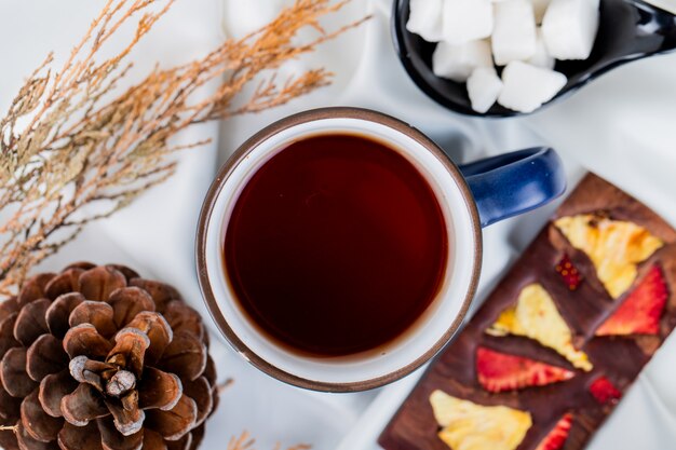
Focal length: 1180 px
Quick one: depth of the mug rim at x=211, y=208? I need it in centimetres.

Depth: 35.0 centimetres.

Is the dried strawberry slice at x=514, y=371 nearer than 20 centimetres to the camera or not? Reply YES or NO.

NO

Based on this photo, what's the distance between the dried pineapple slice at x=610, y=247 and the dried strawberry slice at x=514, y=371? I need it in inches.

That's roughly 2.2 inches.

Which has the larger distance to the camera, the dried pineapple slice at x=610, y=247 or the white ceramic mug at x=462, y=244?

The dried pineapple slice is farther.

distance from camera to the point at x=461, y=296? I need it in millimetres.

The camera is 360 millimetres from the point at x=461, y=296.

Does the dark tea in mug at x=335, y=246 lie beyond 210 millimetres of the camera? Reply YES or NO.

YES

